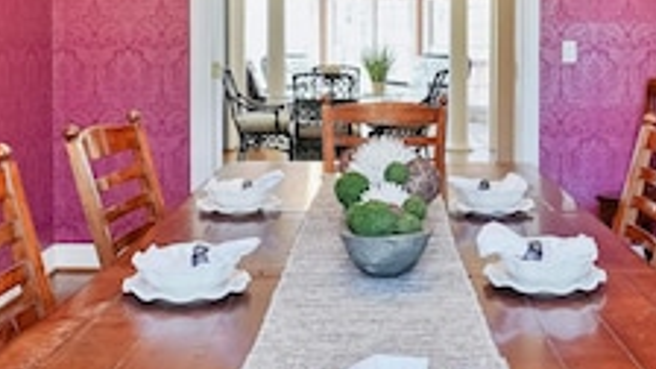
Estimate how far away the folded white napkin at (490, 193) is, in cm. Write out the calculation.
Opposite edges: (451, 197), (529, 191)
Actual size ≈ 18.9 cm
Size in pixels = √((529 - 451)² + (197 - 191)²) = 78 px
Focal length ≈ 920 px
Distance = focal length · actual size / size in pixels = 920 · 18.9 / 78 = 222.9 cm
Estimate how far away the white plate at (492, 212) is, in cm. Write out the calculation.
Opposite edges: (451, 211), (535, 207)
Actual size ≈ 20.1 cm
Size in pixels = √((535 - 451)² + (211 - 207)²) = 84 px
Distance = focal length · actual size / size in pixels = 920 · 20.1 / 84 = 220.1 cm
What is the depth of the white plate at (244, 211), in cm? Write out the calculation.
Opposite edges: (195, 209), (282, 208)
Actual size ≈ 21.0 cm
Size in pixels = √((282 - 195)² + (209 - 208)²) = 87 px
Distance = focal length · actual size / size in pixels = 920 · 21.0 / 87 = 222.1 cm
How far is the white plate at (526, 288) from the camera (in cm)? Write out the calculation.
Opposite edges: (482, 274), (606, 281)
Actual size ≈ 21.1 cm
Size in pixels = √((606 - 482)² + (281 - 274)²) = 124 px
Distance = focal length · actual size / size in pixels = 920 · 21.1 / 124 = 156.5 cm
